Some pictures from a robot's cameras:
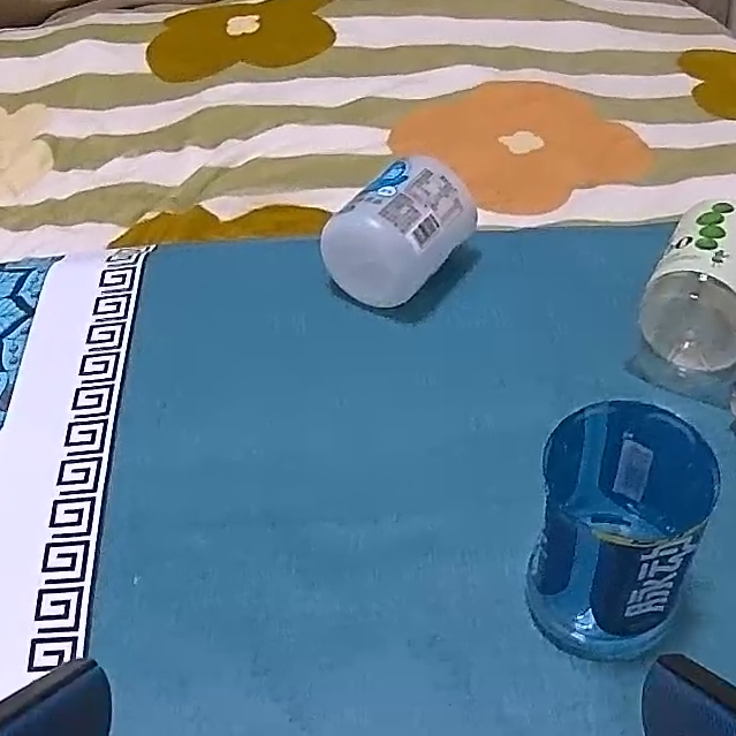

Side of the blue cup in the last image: right.
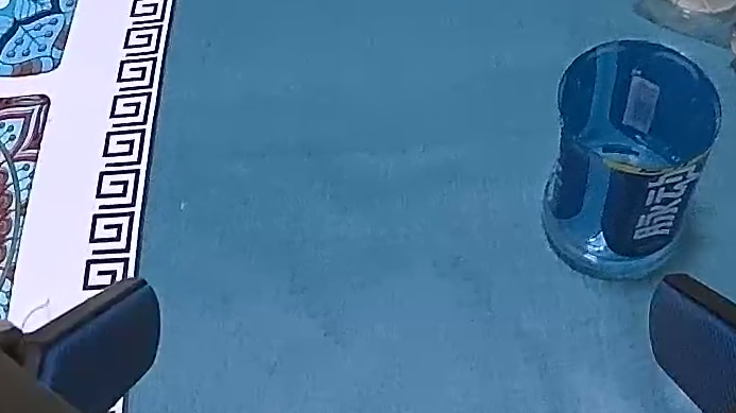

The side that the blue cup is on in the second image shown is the right.
